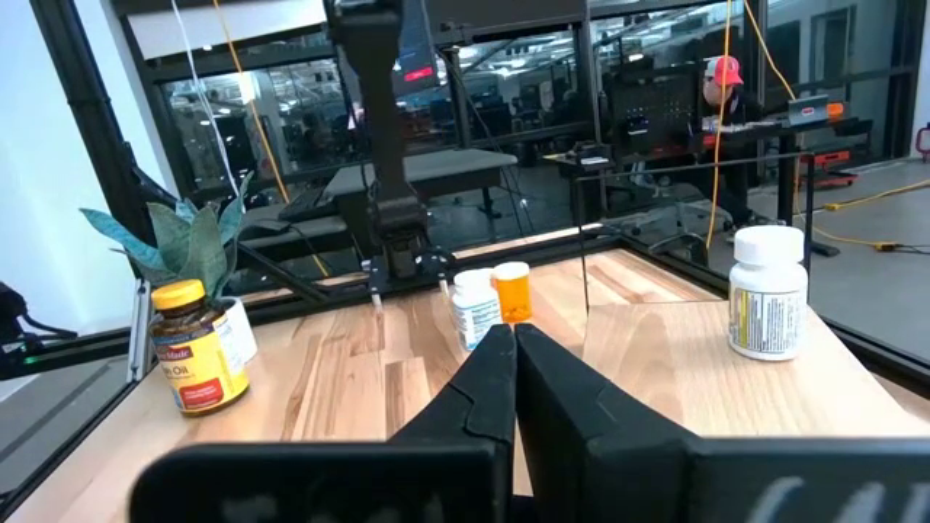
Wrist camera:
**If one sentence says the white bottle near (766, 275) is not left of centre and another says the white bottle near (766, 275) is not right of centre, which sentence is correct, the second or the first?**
the first

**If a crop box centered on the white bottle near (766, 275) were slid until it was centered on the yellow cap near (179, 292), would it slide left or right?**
left

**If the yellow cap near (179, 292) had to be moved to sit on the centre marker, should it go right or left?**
right

